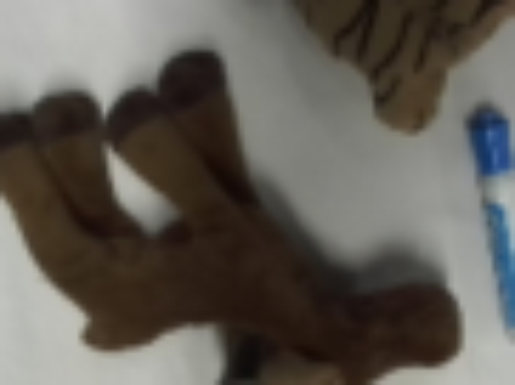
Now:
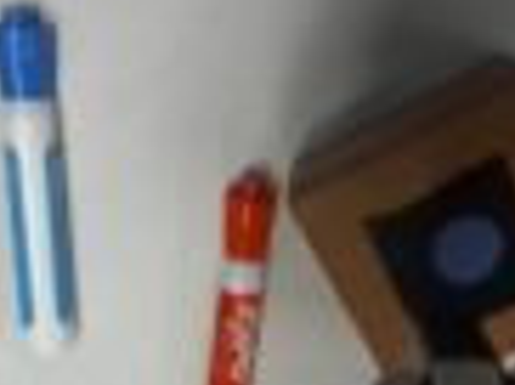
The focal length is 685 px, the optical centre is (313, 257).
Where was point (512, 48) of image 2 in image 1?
out of view
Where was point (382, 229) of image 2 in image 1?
out of view
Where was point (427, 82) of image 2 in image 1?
out of view
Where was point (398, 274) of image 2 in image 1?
out of view
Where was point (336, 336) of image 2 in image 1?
out of view
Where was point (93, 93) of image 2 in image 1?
out of view
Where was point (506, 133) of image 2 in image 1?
out of view
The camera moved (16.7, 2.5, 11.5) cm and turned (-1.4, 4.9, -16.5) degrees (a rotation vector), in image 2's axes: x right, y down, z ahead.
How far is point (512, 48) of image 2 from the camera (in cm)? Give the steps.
In image 1: out of view, so can't triangulate
Depth by eye ≈ 23.0 cm
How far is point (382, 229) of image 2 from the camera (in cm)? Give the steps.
In image 1: out of view, so can't triangulate
Depth by eye ≈ 20.8 cm
